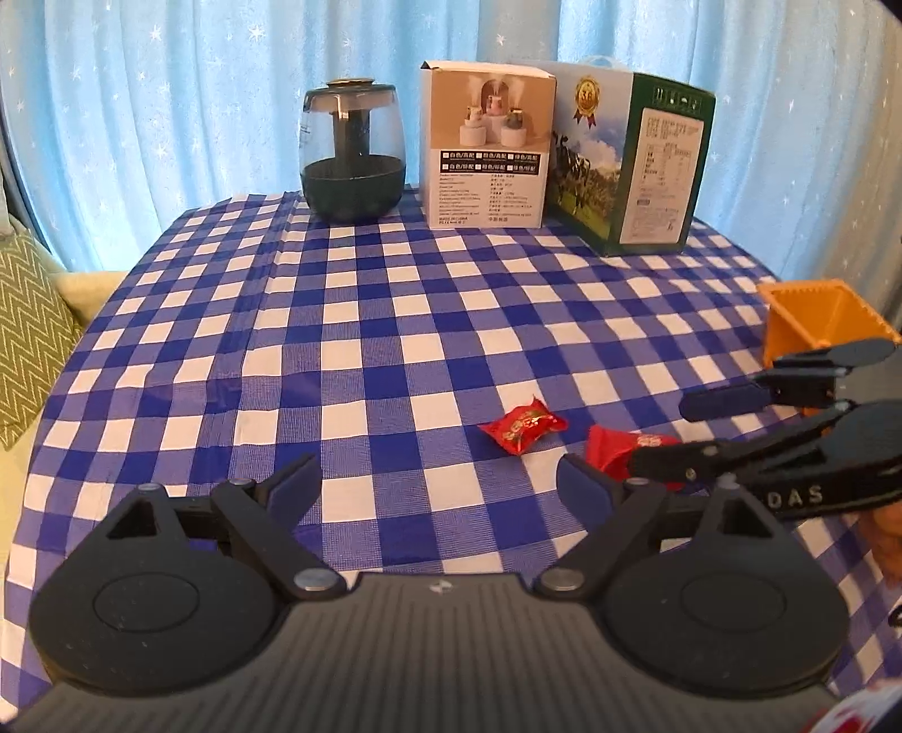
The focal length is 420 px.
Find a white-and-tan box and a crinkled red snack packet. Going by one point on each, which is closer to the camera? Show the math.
White-and-tan box: pixel (486, 115), depth ≈ 38.1 cm
Crinkled red snack packet: pixel (524, 423), depth ≈ 22.9 cm
Comparison: 22.9 < 38.1
Answer: crinkled red snack packet
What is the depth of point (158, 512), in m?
0.07
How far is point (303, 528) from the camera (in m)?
0.19
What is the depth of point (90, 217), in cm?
76.9
